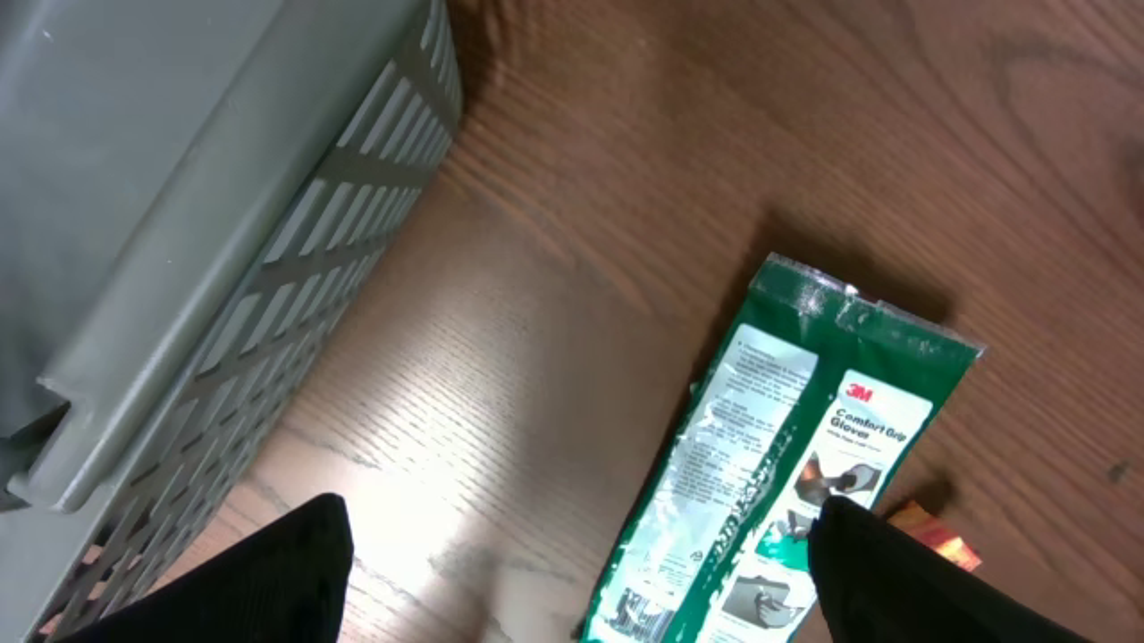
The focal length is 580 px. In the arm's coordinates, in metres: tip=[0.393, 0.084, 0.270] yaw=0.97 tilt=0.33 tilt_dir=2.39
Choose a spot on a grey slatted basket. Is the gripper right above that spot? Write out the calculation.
Grey slatted basket: at (109, 520)
Where the gripper would land: (554, 317)
Gap right in the picture ~ -0.134 m
Gap up in the picture ~ -0.035 m
Picture right, in the arm's axes = (cos(yaw), sin(yaw)) = (cos(0.97), sin(0.97)) = (0.565, 0.825)
Picture up, in the arm's axes = (-sin(yaw), cos(yaw)) = (-0.825, 0.565)
Move = gap right * picture right + gap up * picture up = -0.134 * (0.565, 0.825) + (-0.035) * (-0.825, 0.565) = (-0.047, -0.130) m
Goal = tip + move = (0.393, 0.084) + (-0.047, -0.130) = (0.346, -0.046) m
Distance to move = sqrt((-0.047)**2 + (-0.130)**2) = 0.138 m
Lined up (within 0.02 m)? 0.138 >= 0.02, so no
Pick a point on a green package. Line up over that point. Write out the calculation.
Green package: at (835, 372)
Where the gripper would land: (554, 317)
Gap right in the picture ~ 0.165 m
Gap up in the picture ~ -0.027 m
Picture right, in the arm's axes = (cos(yaw), sin(yaw)) = (cos(0.97), sin(0.97)) = (0.565, 0.825)
Picture up, in the arm's axes = (-sin(yaw), cos(yaw)) = (-0.825, 0.565)
Move = gap right * picture right + gap up * picture up = 0.165 * (0.565, 0.825) + (-0.027) * (-0.825, 0.565) = (0.116, 0.121) m
Goal = tip + move = (0.393, 0.084) + (0.116, 0.121) = (0.509, 0.205) m
Distance to move = sqrt(0.116**2 + 0.121**2) = 0.168 m
Already lined up (within 0.02 m)? 0.168 >= 0.02, so no
